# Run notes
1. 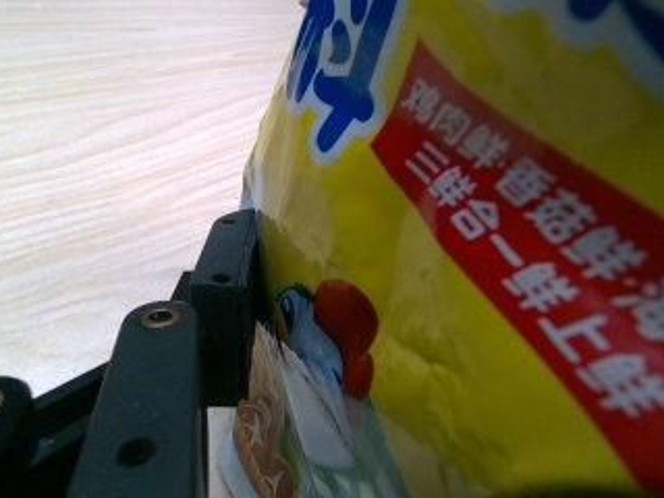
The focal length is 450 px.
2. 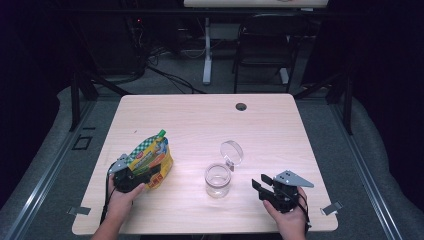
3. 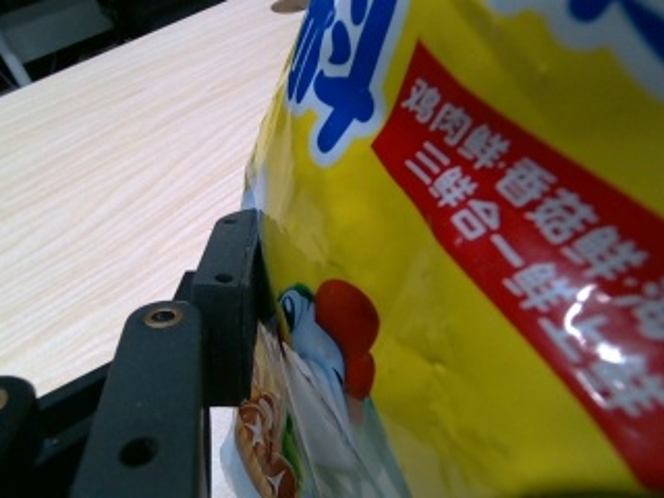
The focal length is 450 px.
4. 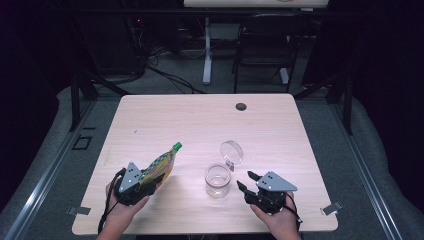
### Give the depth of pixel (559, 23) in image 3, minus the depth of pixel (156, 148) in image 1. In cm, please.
-18.2

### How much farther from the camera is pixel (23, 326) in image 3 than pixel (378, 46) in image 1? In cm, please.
15.9

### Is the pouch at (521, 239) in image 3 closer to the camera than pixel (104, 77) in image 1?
yep

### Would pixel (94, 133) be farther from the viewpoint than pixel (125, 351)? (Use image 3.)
yep

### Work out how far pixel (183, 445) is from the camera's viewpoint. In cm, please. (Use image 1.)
5.1

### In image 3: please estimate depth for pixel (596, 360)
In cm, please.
4.5

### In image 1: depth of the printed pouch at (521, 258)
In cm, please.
5.1

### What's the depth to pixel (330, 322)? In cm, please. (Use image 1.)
7.0

